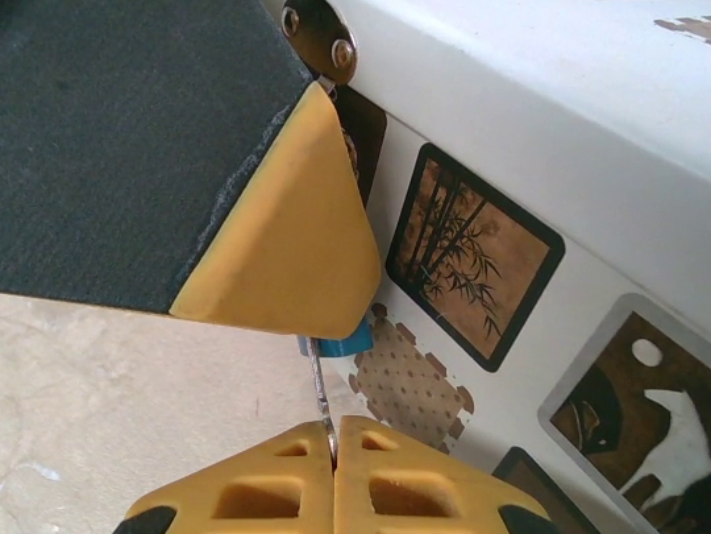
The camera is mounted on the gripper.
**Check whether the camera can see a small riveted metal plate.**
yes

**how far away is the white box near (x=548, y=91) from the camera in this shot**
It's 6.0 cm away.

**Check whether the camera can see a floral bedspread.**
no

**Estimate depth: the point at (x=84, y=435).**
Estimated at 20.2 cm.

**From where this photo was taken, how far away is the point at (x=52, y=398)?**
The camera is 21.4 cm from the point at (x=52, y=398).

